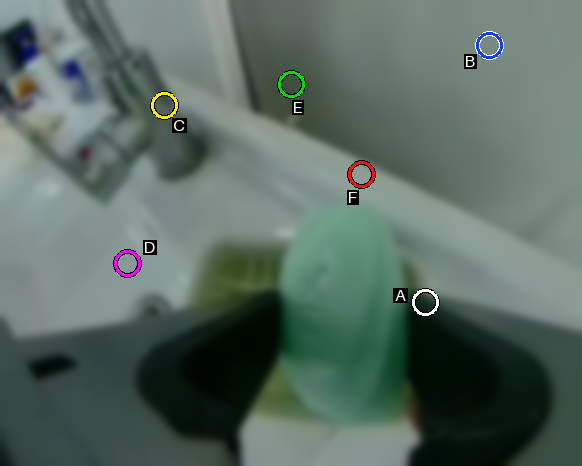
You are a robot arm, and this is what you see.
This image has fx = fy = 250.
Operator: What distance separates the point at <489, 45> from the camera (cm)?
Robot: The picture puts the point at <489, 45> at a depth of 15.5cm.
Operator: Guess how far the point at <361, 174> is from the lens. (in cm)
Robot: The z-distance from the camera to the point at <361, 174> is 14.5cm.
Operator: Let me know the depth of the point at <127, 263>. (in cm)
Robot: From the lens, the point at <127, 263> is about 23.3cm away.
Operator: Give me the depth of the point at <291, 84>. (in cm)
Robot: Along the camera's viewing axis, the point at <291, 84> is 42.0cm out.
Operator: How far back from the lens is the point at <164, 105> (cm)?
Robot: The point at <164, 105> lies at roughly 16.8cm from the camera.
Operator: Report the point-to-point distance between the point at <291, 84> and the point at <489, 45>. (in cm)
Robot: A straight line from the point at <291, 84> to the point at <489, 45> would be 35.1cm long.
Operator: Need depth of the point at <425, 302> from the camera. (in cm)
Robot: The point at <425, 302> is at a depth of 6.2cm.
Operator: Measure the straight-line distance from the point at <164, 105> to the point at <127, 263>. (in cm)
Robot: The distance separating the point at <164, 105> and the point at <127, 263> is roughly 15.4cm.
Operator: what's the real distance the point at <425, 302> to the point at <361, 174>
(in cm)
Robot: The distance separating the point at <425, 302> and the point at <361, 174> is roughly 10.0cm.
